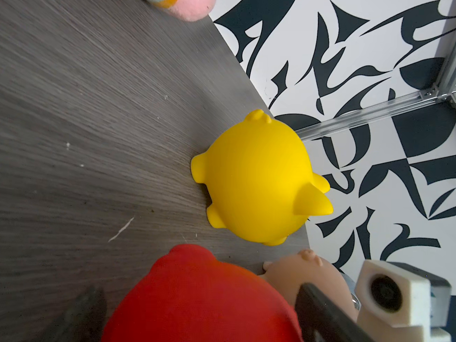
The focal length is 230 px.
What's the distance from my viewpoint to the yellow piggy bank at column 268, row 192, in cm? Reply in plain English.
The yellow piggy bank at column 268, row 192 has a depth from the camera of 19.2 centimeters.
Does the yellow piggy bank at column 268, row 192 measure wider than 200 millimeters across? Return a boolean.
False
